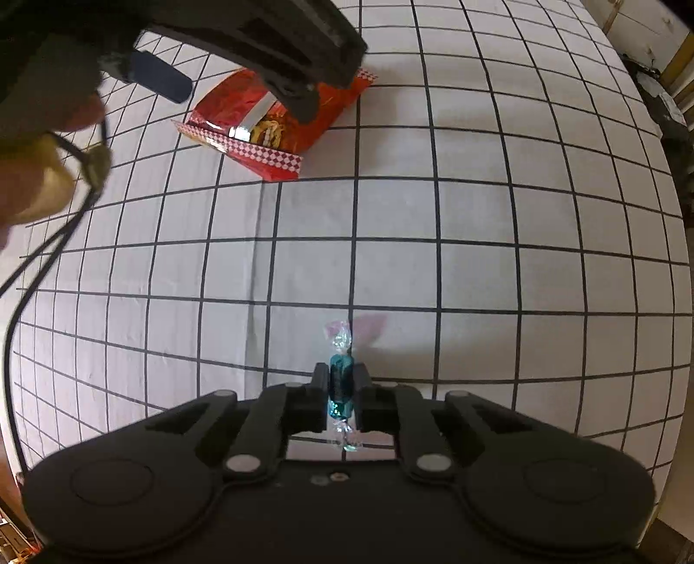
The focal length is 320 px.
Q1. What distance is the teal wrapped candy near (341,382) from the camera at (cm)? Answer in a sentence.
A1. The teal wrapped candy near (341,382) is at a depth of 12.2 cm.

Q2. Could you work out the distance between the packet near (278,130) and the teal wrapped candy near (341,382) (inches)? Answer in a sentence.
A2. The 3D distance between the packet near (278,130) and the teal wrapped candy near (341,382) comes to 5.3 in.

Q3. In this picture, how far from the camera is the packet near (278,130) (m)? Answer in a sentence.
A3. The packet near (278,130) lies at roughly 0.159 m from the camera.

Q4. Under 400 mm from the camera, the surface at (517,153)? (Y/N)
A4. Y.

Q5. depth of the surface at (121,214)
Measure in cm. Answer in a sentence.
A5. The camera sees the surface at (121,214) at a depth of 21.3 cm.

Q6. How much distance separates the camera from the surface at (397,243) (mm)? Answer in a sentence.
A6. The camera is separated from the surface at (397,243) by 176 mm.

